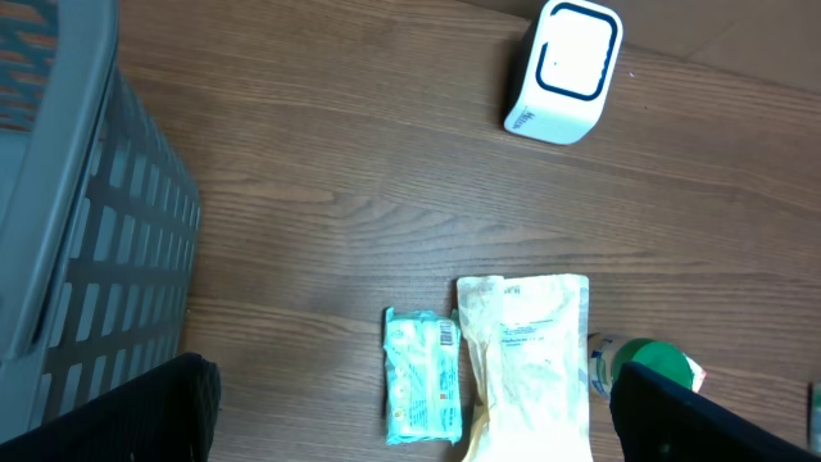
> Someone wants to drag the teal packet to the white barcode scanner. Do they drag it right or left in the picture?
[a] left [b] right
[b]
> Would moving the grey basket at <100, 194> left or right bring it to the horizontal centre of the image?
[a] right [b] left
[a]
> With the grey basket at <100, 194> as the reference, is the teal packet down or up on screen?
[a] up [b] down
[b]
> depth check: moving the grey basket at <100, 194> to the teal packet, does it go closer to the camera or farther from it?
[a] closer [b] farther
[b]
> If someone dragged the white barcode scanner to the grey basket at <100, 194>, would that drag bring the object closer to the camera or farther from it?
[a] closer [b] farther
[a]
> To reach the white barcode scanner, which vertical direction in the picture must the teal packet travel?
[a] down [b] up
[b]
